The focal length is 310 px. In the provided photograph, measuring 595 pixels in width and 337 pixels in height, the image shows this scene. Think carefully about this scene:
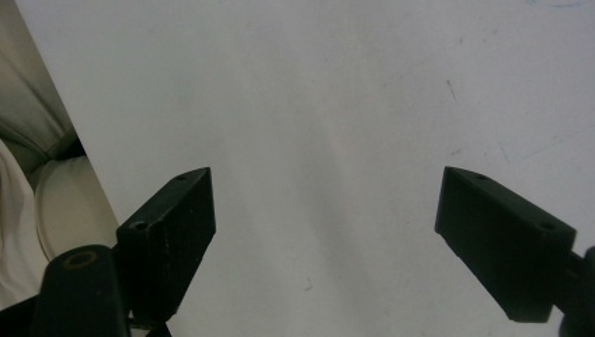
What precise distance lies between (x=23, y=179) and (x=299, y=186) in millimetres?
320

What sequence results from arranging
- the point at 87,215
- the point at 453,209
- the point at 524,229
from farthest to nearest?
the point at 87,215
the point at 453,209
the point at 524,229

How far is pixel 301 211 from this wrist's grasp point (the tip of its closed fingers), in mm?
88

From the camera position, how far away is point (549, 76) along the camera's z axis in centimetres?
18.8

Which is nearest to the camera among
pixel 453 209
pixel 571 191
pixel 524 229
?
pixel 524 229

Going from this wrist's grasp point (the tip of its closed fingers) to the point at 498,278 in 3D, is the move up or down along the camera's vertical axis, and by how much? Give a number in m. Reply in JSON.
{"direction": "down", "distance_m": 0.022}

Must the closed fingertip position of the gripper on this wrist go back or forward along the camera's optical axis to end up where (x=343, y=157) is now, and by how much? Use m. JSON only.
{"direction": "forward", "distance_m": 0.083}

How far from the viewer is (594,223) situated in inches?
7.40

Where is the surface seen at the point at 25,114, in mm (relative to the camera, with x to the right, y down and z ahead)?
(-316, -63, 353)

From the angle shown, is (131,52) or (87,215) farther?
(87,215)

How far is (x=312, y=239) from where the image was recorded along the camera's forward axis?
19.7 centimetres

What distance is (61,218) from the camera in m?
0.321

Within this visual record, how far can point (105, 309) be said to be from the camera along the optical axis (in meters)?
0.051

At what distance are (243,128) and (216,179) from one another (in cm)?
3.7

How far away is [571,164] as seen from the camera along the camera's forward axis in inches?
7.41

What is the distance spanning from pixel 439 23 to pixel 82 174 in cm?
37.3

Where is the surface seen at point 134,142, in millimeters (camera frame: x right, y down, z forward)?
(-109, -17, 203)

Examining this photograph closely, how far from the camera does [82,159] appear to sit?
352 millimetres

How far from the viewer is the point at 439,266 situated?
0.193 metres

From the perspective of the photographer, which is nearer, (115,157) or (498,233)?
(498,233)

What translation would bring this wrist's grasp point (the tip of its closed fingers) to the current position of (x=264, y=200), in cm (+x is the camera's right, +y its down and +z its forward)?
(-3.0, 1.4, 8.6)

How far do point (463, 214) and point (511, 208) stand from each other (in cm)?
1.8

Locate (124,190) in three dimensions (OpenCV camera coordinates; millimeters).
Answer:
(-116, 15, 204)

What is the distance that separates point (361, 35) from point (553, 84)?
0.123m

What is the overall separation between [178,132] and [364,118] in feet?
0.398

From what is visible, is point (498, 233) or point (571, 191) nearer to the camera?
point (498, 233)

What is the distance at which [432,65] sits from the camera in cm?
19.2
